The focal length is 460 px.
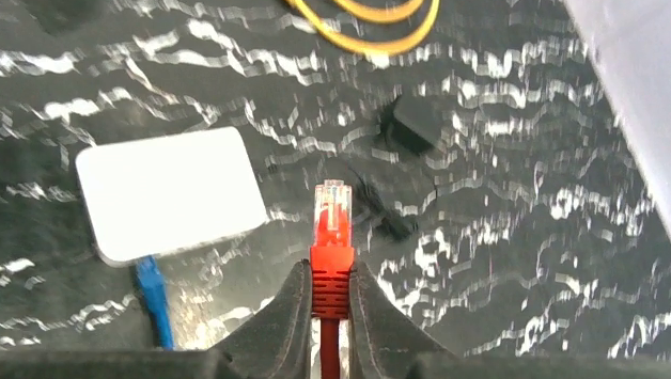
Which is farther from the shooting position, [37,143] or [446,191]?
[446,191]

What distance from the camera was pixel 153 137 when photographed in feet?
1.049

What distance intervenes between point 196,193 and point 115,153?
0.053 metres

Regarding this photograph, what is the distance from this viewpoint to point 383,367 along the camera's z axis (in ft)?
0.212

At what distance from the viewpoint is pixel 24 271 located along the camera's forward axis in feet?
0.850

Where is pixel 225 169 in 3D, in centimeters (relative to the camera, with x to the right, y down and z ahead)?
(-7.3, -1.3, 31.0)

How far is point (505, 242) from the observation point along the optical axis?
43.8 cm

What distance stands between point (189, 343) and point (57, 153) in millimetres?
144

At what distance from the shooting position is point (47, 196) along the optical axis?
27.8 centimetres

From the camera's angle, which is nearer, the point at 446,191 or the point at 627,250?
the point at 446,191

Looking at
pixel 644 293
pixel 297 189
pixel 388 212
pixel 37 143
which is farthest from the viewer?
pixel 644 293

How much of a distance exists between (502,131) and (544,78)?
0.408 feet

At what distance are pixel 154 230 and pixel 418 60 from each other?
0.310 metres

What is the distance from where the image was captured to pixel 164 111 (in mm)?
329

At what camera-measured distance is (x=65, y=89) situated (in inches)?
11.97

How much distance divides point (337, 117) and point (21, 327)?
0.265 metres

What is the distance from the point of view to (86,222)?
282mm

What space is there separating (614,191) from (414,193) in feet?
0.984

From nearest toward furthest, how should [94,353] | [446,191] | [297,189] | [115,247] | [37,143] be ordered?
[94,353]
[115,247]
[37,143]
[297,189]
[446,191]

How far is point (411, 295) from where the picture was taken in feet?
1.216

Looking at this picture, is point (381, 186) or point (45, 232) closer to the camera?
point (45, 232)

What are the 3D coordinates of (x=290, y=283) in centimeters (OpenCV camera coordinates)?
(-1.2, 2.4, 11.9)

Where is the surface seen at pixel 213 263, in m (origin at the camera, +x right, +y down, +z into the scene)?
(-0.082, 0.050, 0.309)
